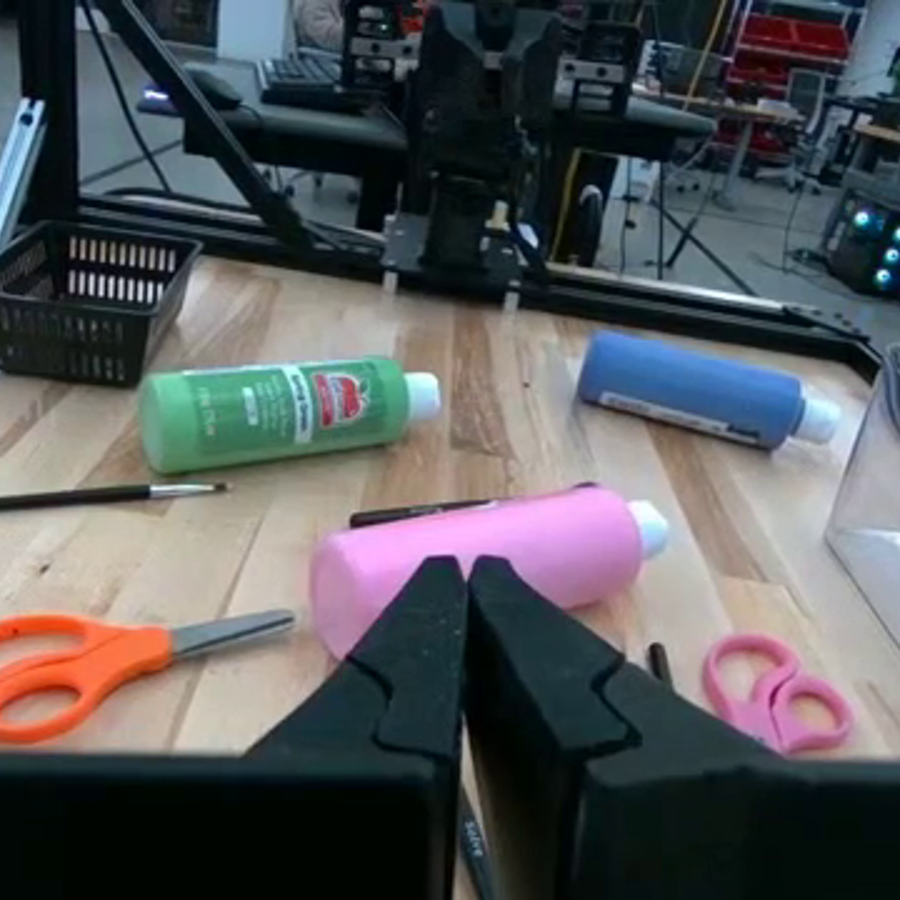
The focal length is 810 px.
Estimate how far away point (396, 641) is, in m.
0.08
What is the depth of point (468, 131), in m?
0.65
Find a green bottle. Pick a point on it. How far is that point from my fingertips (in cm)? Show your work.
Where the fingertips would meet: pixel (461, 590), depth ≈ 10.9 cm
Green bottle: pixel (223, 416), depth ≈ 39.0 cm
Forward = object depth − fingertip depth = 39.0 − 10.9 = 28.1 cm
Right of the fingertips ≈ -8.7 cm
Down from the fingertips ≈ -3.6 cm
Straight-line distance = √(forward² + right² + down²) = √(28.1² + (-8.7)² + (-3.6)²) = 29.6 cm
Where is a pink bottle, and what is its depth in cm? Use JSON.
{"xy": [573, 536], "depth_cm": 33.3}
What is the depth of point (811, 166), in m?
4.42
